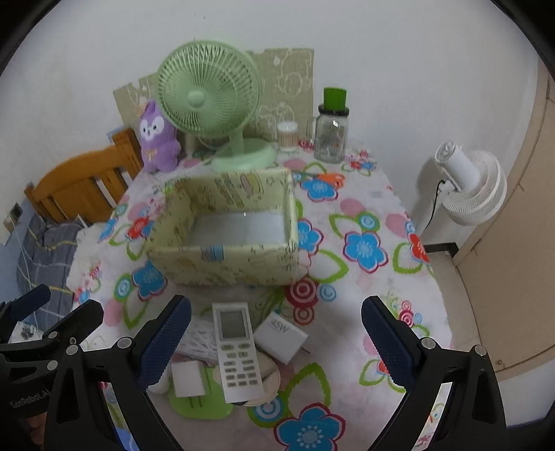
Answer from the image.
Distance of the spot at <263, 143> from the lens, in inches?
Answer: 21.4 inches
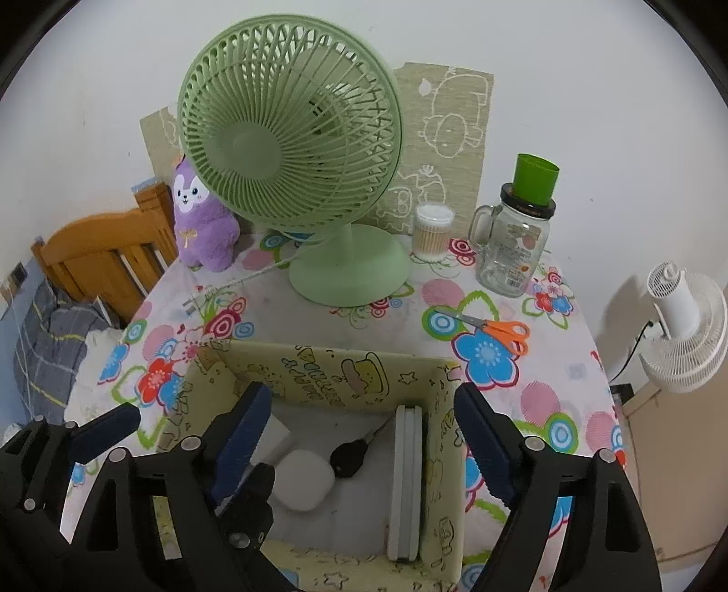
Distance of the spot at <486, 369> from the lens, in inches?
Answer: 11.1 inches
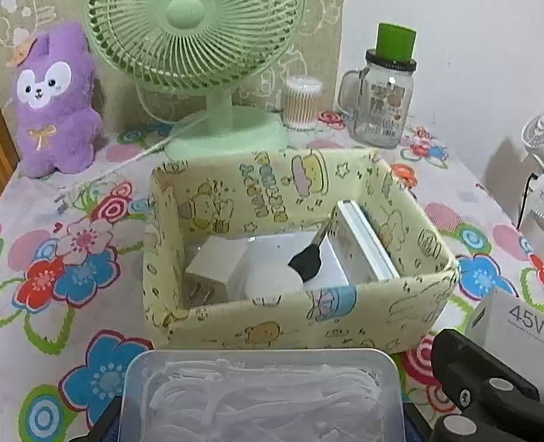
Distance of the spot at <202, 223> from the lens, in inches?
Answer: 12.8 inches
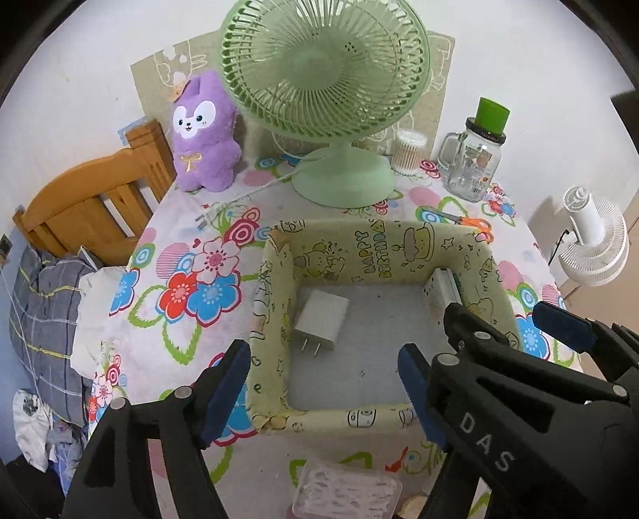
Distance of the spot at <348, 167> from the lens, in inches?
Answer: 14.3 inches
